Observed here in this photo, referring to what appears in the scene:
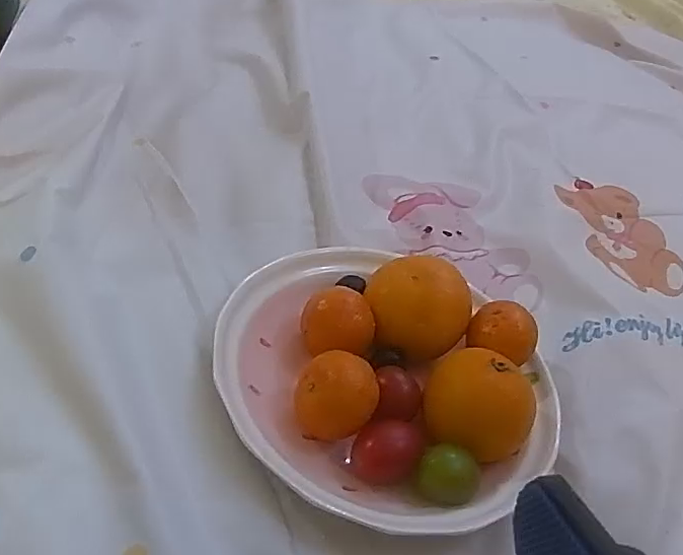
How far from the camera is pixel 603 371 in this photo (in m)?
0.369

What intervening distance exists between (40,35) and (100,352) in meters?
0.309

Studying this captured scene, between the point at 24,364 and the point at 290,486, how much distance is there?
0.147 m

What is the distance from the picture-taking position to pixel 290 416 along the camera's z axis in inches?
12.59

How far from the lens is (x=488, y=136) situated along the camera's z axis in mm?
565

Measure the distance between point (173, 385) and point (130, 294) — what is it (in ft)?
0.218

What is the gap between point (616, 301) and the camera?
421mm

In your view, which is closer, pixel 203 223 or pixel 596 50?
pixel 203 223

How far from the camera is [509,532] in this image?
293 mm

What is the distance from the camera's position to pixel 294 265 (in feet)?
1.241

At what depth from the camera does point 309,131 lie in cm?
48.0

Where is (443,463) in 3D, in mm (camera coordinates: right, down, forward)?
(51, 88, 290)

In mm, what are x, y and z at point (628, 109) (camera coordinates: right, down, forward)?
(349, -200, 674)

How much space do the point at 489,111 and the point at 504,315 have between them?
1.032 feet

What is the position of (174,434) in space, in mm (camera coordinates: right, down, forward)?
(-78, 74, 281)

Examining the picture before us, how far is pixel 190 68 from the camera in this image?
0.559 metres

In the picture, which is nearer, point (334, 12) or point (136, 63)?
point (136, 63)

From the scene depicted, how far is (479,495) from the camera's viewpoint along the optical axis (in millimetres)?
294

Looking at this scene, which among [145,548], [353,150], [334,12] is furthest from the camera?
[334,12]

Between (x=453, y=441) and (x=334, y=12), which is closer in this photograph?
(x=453, y=441)

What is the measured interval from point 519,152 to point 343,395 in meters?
0.345

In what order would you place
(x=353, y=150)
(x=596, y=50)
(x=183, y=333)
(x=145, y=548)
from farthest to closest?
(x=596, y=50) → (x=353, y=150) → (x=183, y=333) → (x=145, y=548)

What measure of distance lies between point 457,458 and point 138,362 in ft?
0.548
